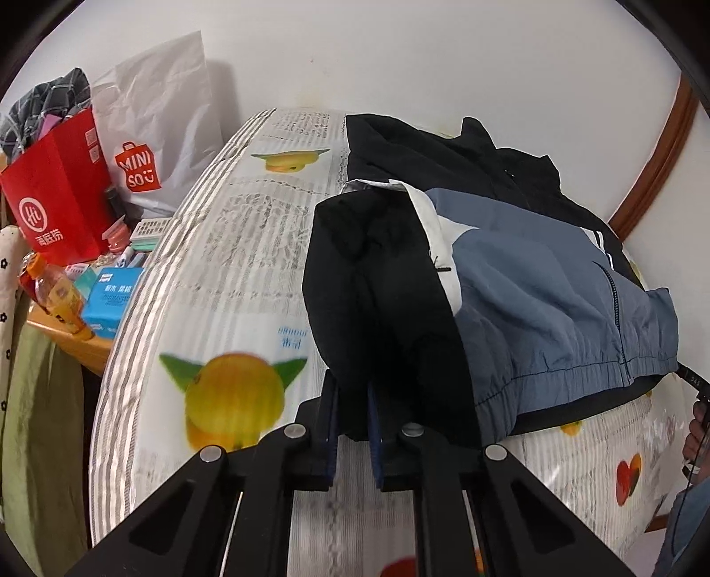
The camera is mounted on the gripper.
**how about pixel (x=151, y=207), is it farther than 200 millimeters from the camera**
Yes.

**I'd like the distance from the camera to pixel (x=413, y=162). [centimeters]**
25.9 centimeters.

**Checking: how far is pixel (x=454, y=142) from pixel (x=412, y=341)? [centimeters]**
36.4 centimeters.

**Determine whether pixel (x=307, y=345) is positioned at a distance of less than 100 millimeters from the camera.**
No.

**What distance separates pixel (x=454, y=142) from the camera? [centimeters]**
32.8 centimeters.

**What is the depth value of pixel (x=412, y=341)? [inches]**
4.1 inches.

